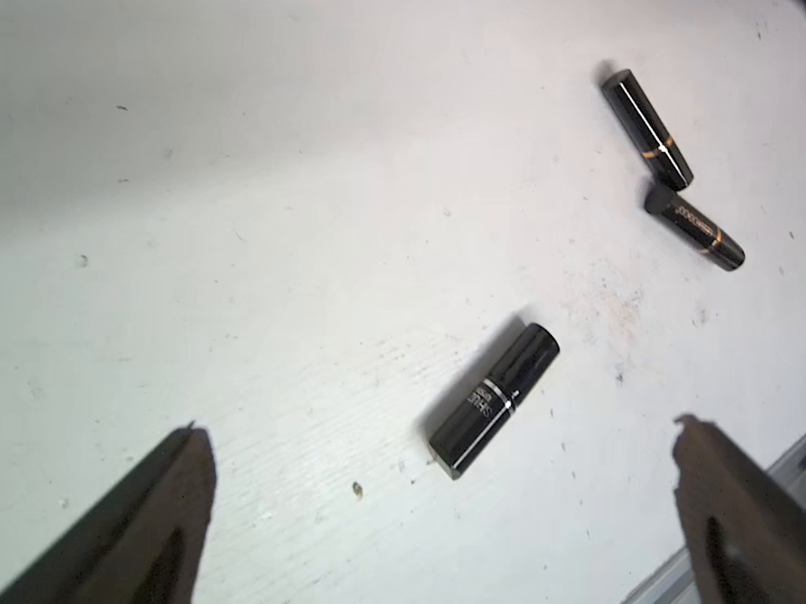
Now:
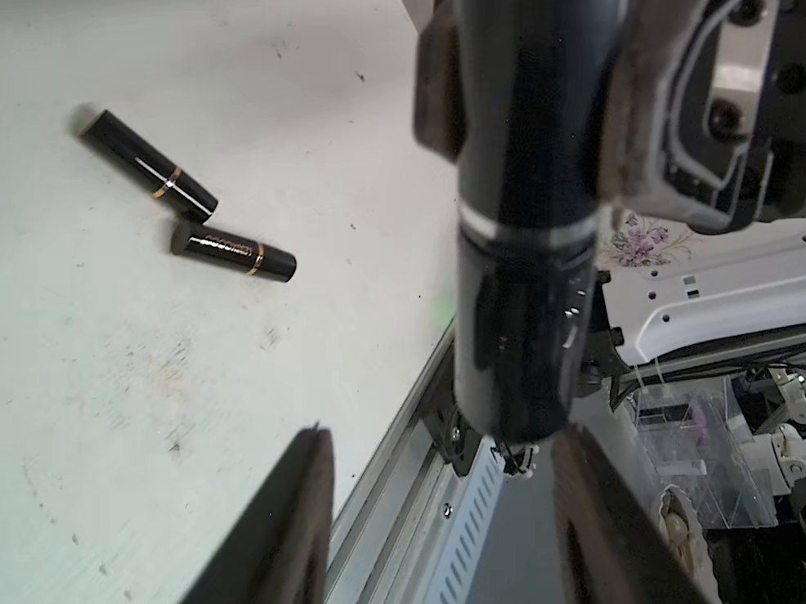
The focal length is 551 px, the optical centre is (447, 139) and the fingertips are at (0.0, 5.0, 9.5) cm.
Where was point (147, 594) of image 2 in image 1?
[585, 483]
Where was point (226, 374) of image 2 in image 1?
[663, 334]
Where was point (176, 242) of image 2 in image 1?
[652, 202]
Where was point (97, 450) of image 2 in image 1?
[573, 353]
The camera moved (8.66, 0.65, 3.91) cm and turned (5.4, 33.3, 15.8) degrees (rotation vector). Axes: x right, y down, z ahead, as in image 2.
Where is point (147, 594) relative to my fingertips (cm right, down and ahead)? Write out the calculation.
Same point in image 1: (585, 483)
Lens distortion: small
With the camera's turn undone = (585, 483) rotated by (-5.4, -33.3, -15.8) degrees = (361, 542)
Disparity in x = 361 - 147 = 214 px
Pixels from centre = 361 - 447 = -86 px
Depth = (focal length * move right - pixels from centre * move ahead) / disparity = (551 * 8.66 - (-86) * 3.91) / 214 = (4771.66 - (-336.26)) / 214 = 5107.92 / 214 = 23.9 cm
Right of the camera: about -13.0 cm
Down from the camera: about 18.6 cm
From the fingertips = (right, down, depth) - fingertips = (-13.0, 18.6, 23.9) - (0.0, 5.0, 9.5) = (-13.0, 13.6, 14.4) cm
Between the fingers? no
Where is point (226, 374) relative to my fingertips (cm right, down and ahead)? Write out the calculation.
Same point in image 1: (663, 334)
Lens distortion: small
With the camera's turn undone = (663, 334) rotated by (-5.4, -33.3, -15.8) degrees = (387, 357)
Disparity in x = 387 - 226 = 161 px
Pixels from centre = 387 - 447 = -60 px
Depth = (focal length * move right - pixels from centre * move ahead) / disparity = (551 * 8.66 - (-60) * 3.91) / 161 = (4771.66 - (-234.6)) / 161 = 5006.26 / 161 = 31.1 cm
Right of the camera: about -12.5 cm
Down from the camera: about 12.5 cm
From the fingertips = (right, down, depth) - fingertips = (-12.5, 12.5, 31.1) - (0.0, 5.0, 9.5) = (-12.5, 7.5, 21.6) cm
Between the fingers? no
